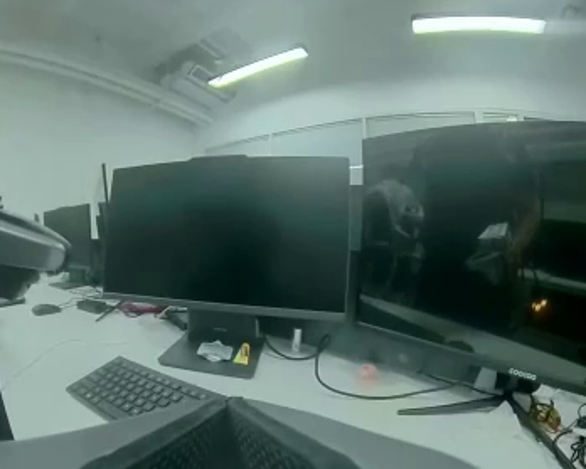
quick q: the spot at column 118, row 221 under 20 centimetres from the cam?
no
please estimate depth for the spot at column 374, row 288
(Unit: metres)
Close to 0.475 metres.
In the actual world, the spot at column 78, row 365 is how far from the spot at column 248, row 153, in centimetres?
About 345.4 centimetres apart.
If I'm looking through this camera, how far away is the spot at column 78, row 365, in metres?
It's about 0.356 metres away.
